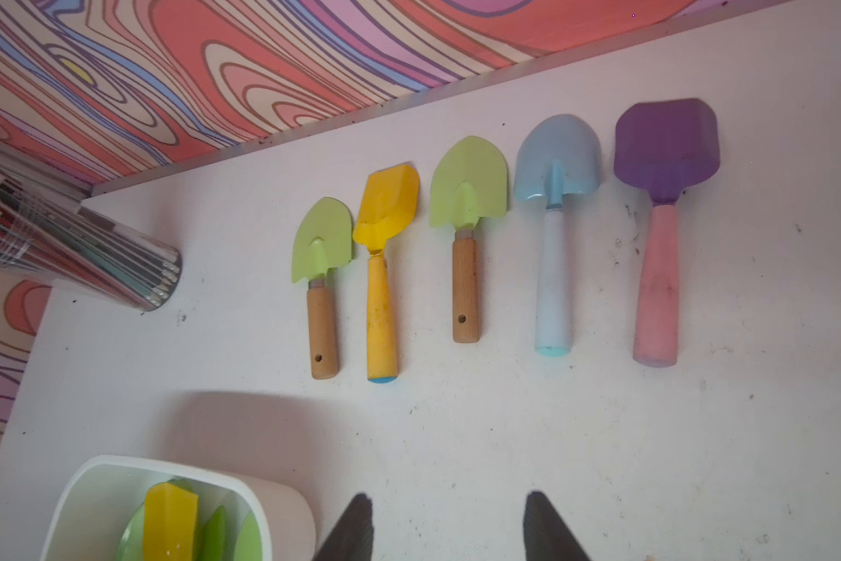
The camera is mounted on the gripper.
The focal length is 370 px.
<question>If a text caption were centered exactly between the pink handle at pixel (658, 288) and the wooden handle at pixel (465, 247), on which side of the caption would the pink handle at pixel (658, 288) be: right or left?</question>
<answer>Right.</answer>
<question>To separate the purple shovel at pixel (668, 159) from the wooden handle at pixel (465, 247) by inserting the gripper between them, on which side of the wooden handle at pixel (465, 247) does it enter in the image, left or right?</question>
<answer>Right.</answer>
